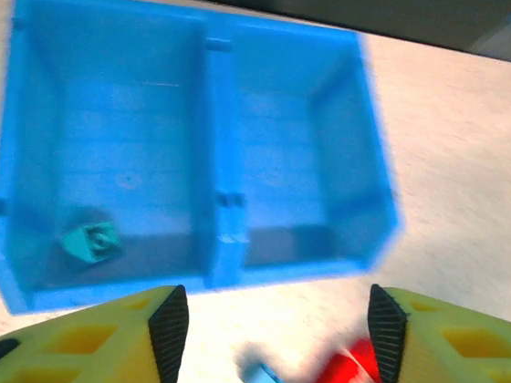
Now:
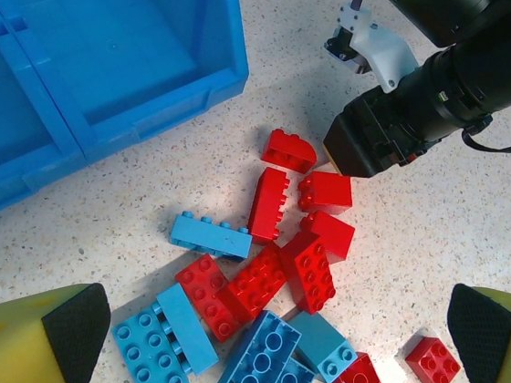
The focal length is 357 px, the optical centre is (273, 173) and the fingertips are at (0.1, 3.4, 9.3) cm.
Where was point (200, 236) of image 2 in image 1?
out of view
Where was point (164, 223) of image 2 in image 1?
[244, 360]
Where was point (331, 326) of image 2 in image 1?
out of view
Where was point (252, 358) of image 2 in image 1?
out of view
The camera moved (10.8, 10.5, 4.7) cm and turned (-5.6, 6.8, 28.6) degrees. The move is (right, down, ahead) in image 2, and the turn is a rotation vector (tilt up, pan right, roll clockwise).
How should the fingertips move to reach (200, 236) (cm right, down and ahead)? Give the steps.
Match in image 1: out of view, so can't triangulate
Estimated depth ≈ 28.2 cm
Right of the camera = (x - centre x) * depth / focal length = (200 - 273) * 28.2 / 357 = -5.8 cm
Down from the camera = (y - centre y) * depth / focal length = (236 - 173) * 28.2 / 357 = 5.0 cm
From the fingertips = (right, down, depth) - fingertips = (-5.8, 5.0, 28.2) - (0.1, 3.4, 9.3) = (-5.9, 1.6, 18.9) cm
Is that point where the fingertips would close? no
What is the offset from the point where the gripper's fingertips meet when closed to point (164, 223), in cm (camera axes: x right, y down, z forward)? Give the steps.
Match in image 1: (244, 360)
Lens distortion: small
Without the rotation = (244, 360) rotated by (5.6, -6.8, -28.6) degrees = (286, 321)
Parallax in x = 286 - 164 = 122 px
Pixels from centre = 286 - 273 = 13 px
Depth = (focal length * move right - pixels from centre * move ahead) / parallax = (357 * 10.8 - 13 * 4.7) / 122 = (3855.6 - 61.1) / 122 = 3794.5 / 122 = 31.1 cm
Right of the camera = (x - centre x) * depth / focal length = (164 - 273) * 31.1 / 357 = -9.5 cm
Down from the camera = (y - centre y) * depth / focal length = (223 - 173) * 31.1 / 357 = 4.4 cm
From the fingertips = (right, down, depth) - fingertips = (-9.5, 4.4, 31.1) - (0.1, 3.4, 9.3) = (-9.6, 1.0, 21.8) cm
Is that point where the fingertips would close? no
